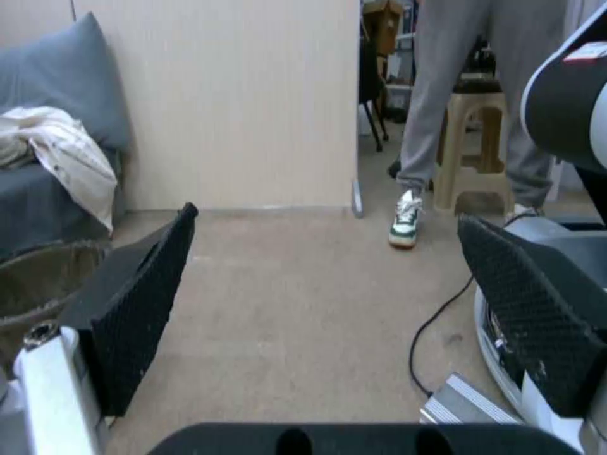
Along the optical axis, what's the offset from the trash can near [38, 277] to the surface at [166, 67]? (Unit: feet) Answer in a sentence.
How much farther the surface at [166, 67] is than the trash can near [38, 277] from the camera: 2.5 feet.
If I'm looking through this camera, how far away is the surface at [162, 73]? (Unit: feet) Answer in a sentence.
Relative to the camera, the surface at [162, 73] sits at a depth of 4.7 feet.
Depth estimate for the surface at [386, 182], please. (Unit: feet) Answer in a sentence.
From the lens, the surface at [386, 182] is about 6.1 feet away.
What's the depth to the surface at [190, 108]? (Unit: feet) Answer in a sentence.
Along the camera's viewing axis, the surface at [190, 108] is 4.8 feet out.
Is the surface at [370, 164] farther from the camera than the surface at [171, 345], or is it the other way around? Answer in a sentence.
Of the surface at [370, 164] and the surface at [171, 345], the one farther from the camera is the surface at [370, 164].
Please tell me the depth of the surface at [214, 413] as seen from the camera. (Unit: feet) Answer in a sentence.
From the lens, the surface at [214, 413] is about 2.1 feet away.
